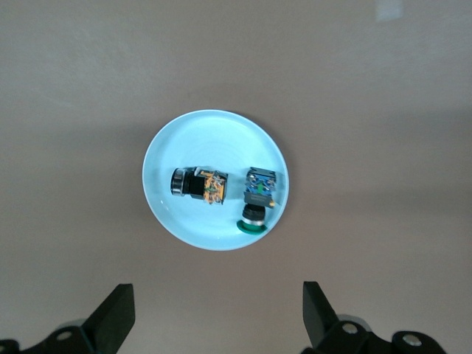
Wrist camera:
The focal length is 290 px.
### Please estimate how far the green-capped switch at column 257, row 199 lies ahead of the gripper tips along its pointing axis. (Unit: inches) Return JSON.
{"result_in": 7.2}

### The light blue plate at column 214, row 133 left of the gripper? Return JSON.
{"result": true}

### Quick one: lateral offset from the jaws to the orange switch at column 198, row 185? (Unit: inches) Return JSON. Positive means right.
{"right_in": -1.5}

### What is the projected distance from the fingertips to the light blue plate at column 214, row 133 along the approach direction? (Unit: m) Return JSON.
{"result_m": 0.199}

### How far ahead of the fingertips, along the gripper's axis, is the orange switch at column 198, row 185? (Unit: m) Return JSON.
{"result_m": 0.188}

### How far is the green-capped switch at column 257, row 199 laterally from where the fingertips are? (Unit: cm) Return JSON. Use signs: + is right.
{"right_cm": 3.3}

